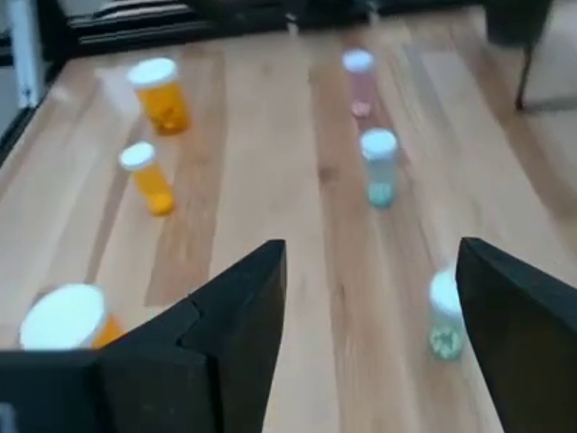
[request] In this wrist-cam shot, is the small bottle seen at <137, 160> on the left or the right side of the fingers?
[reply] left
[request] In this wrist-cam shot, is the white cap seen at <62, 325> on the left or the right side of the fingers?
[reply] left
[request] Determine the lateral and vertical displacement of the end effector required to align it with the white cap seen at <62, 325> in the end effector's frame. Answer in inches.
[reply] 6.0 in to the left; 4.1 in down
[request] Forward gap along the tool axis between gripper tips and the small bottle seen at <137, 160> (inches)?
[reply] ~9.7 in
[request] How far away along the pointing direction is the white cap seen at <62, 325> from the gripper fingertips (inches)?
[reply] ~4.3 in
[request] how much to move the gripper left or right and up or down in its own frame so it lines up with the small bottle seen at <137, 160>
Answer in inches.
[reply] 6.2 in to the left; 2.2 in down
